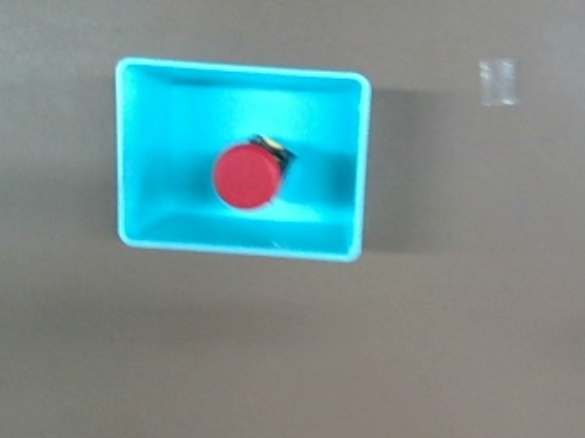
1. I'm checking: the point at x=261, y=183 further than 20 cm from the camera?
A) No
B) Yes
B
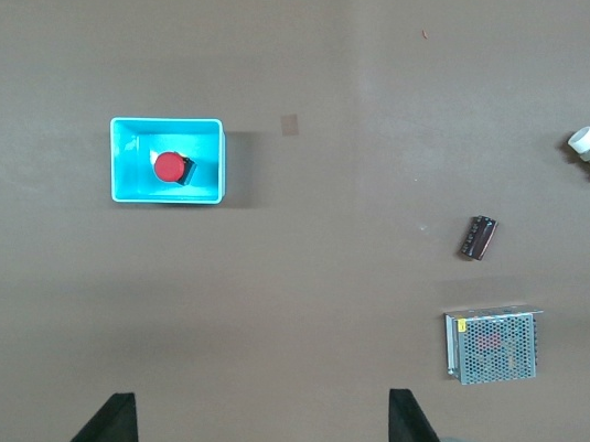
2. I'm checking: the point at x=215, y=160 further than 26 cm from the camera?
A) No
B) Yes
B
